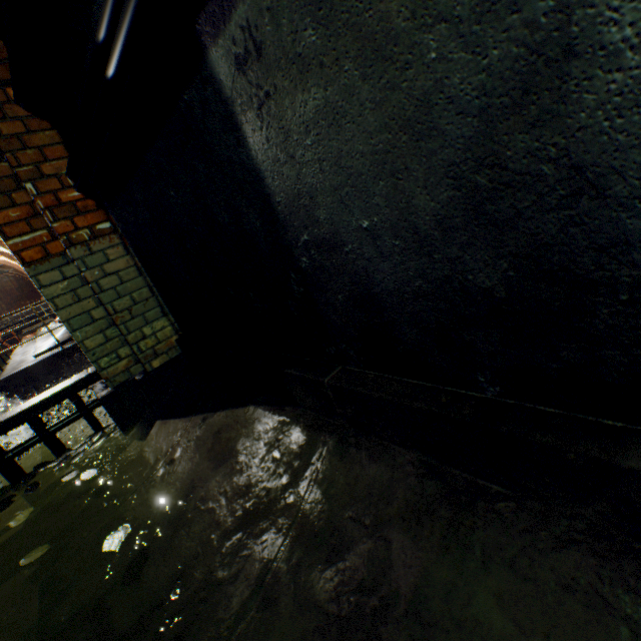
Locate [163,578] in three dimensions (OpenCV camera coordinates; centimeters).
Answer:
(-68, 112, 140)

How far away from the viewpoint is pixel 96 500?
6.95ft

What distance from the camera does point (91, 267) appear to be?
2.42 metres

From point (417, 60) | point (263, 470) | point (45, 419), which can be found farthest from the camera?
point (45, 419)

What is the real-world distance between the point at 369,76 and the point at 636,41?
0.44 meters

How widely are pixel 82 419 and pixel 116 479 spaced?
5.83ft

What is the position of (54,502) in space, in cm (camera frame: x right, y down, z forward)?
(-191, 131, 231)

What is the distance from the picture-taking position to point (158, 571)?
144cm

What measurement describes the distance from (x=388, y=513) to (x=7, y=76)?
10.8ft

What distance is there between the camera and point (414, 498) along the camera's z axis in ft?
3.28

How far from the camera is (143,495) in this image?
1932 millimetres

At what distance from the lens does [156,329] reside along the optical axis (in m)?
2.73

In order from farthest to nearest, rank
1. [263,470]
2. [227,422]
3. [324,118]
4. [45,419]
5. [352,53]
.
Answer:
[45,419], [227,422], [263,470], [324,118], [352,53]

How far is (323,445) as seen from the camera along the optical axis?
4.41ft

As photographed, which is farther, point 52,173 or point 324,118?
point 52,173

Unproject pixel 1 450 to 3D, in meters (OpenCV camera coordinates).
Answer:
(-2.50, 1.02, 2.51)

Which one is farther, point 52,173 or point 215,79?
point 52,173

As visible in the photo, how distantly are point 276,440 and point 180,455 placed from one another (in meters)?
0.87

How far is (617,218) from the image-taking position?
0.54 m

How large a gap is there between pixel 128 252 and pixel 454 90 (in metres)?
2.67

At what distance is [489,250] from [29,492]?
128 inches

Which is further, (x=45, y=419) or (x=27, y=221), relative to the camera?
(x=45, y=419)

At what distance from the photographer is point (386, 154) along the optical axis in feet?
2.49
